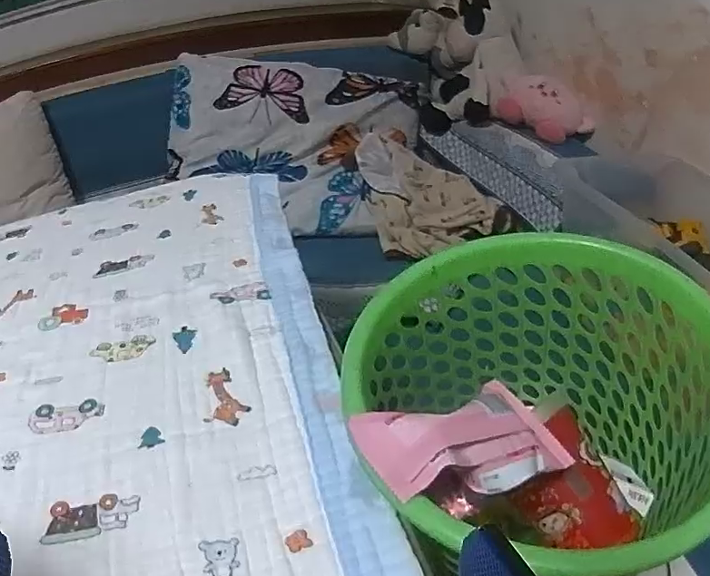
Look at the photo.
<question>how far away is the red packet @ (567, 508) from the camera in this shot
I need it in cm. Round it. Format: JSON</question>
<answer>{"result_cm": 32}</answer>
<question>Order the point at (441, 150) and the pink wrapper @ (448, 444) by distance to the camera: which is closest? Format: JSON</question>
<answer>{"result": "pink wrapper @ (448, 444)"}</answer>
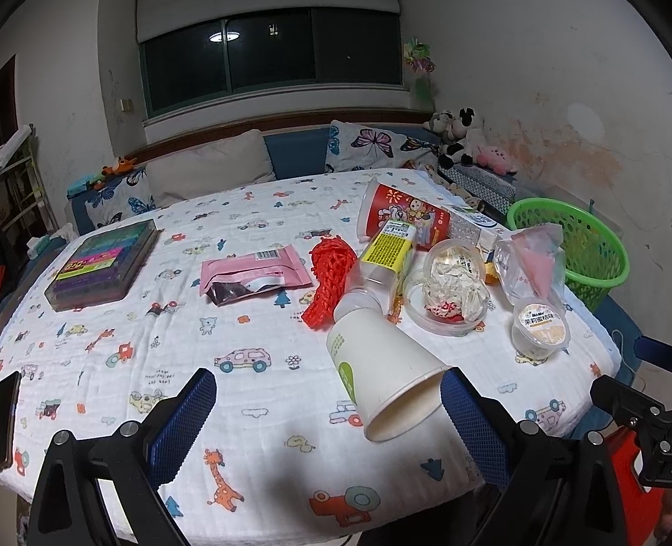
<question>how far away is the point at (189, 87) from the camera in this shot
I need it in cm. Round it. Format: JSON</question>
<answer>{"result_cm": 156}</answer>
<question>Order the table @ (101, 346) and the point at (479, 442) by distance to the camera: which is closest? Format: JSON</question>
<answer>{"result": "point at (479, 442)"}</answer>
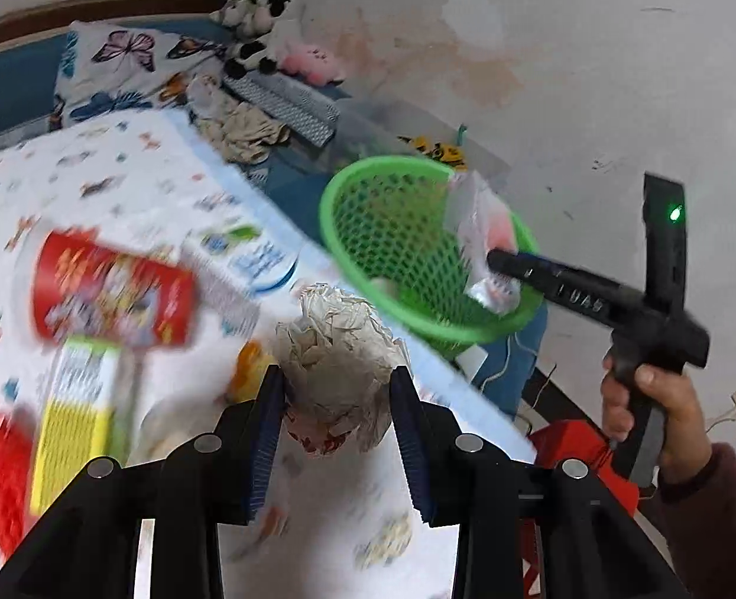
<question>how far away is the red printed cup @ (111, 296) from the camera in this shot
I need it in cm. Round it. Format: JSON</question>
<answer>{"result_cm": 17}</answer>
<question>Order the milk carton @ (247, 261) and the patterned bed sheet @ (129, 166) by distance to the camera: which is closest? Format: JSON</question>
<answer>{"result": "milk carton"}</answer>
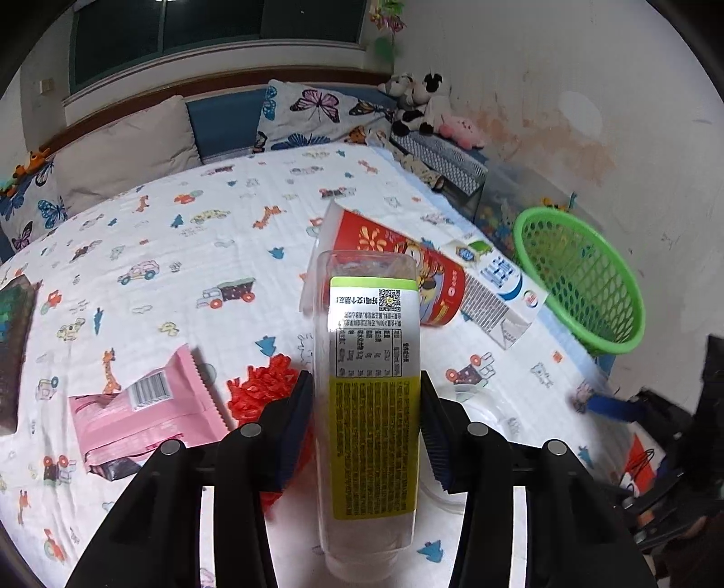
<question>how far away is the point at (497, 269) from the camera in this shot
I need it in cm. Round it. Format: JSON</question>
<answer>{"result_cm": 24}</answer>
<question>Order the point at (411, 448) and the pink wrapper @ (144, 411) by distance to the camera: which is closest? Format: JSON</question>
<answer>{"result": "point at (411, 448)"}</answer>
